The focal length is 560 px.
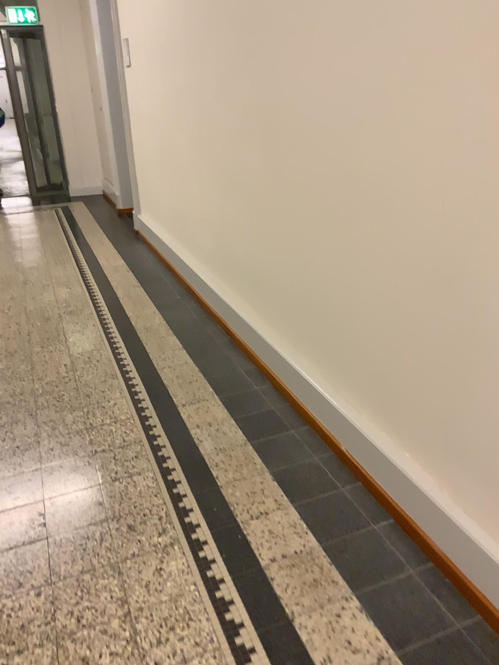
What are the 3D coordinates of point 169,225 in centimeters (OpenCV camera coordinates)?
(-66, -88, 461)

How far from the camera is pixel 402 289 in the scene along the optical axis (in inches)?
66.2

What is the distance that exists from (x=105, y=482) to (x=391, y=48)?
5.67 ft

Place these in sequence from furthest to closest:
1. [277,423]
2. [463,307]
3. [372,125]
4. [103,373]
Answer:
1. [103,373]
2. [277,423]
3. [372,125]
4. [463,307]

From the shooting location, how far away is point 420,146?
1.48 m

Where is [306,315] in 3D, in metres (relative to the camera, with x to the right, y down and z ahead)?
(0.24, -0.07, 2.35)

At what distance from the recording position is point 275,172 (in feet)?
7.82

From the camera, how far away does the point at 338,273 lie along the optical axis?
204 centimetres

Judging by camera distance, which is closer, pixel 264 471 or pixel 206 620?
pixel 206 620

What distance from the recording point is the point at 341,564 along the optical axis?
1707 millimetres

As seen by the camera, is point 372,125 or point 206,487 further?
point 206,487

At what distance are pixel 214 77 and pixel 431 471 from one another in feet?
7.35

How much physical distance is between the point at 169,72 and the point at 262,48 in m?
1.68

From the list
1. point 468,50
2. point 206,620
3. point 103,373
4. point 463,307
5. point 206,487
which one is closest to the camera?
point 468,50

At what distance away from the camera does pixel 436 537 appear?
1.67 meters

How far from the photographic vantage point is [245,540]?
71.3 inches

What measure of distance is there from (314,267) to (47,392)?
1478mm

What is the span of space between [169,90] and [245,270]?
1.69 meters

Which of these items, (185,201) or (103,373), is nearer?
(103,373)

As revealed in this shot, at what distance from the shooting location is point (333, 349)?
220 cm

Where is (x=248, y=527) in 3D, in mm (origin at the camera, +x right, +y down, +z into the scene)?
(-3, 643, 1862)

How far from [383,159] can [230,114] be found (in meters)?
1.36

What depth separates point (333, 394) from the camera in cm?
223
